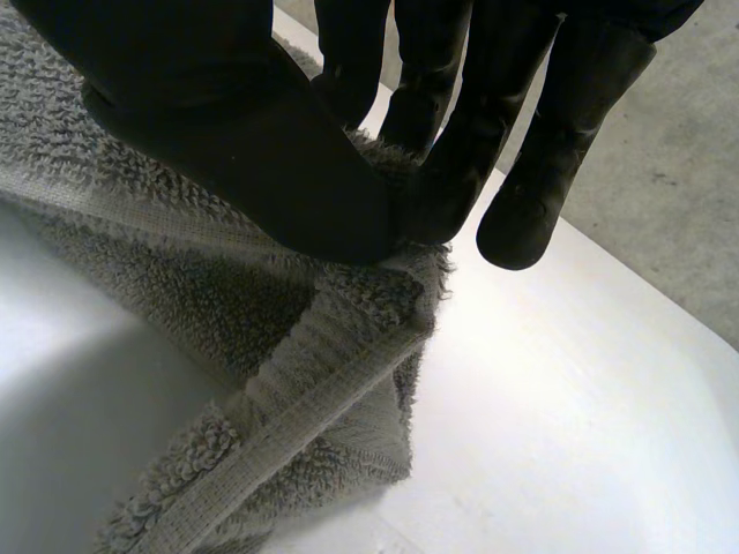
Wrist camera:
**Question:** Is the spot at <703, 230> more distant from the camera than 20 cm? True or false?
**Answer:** True

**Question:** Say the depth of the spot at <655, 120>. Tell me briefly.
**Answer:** Estimated at 52.8 cm.

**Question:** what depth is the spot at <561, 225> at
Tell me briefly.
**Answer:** Close to 57.9 cm.

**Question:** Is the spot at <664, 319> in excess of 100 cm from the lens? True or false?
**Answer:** False

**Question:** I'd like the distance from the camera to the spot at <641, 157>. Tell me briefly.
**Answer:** Roughly 54.8 cm from the viewpoint.

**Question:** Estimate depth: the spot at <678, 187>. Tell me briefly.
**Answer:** Around 54.5 cm.

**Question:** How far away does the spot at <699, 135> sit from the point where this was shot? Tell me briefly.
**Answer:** Its depth is about 51.8 cm.

